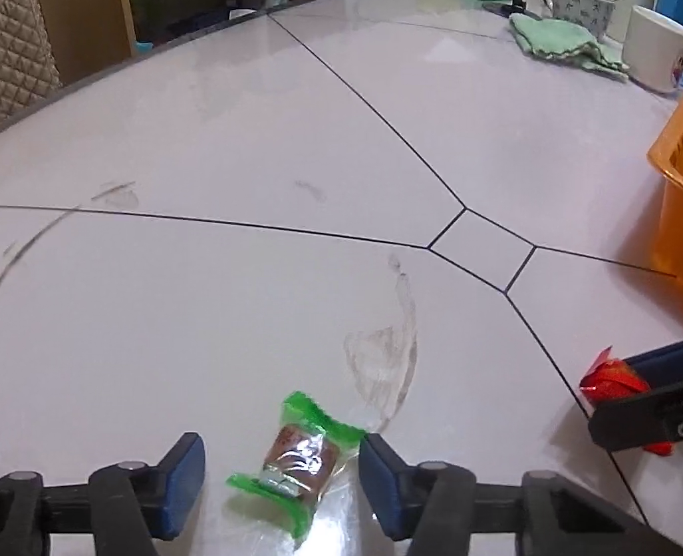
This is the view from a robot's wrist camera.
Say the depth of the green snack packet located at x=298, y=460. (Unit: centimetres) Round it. 15 centimetres
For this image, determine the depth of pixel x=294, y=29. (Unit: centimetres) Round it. 48 centimetres
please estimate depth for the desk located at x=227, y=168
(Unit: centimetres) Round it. 29 centimetres
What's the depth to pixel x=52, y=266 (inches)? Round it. 9 inches
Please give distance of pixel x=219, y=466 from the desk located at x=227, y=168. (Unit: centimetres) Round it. 18 centimetres
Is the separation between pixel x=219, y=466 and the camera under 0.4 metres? yes
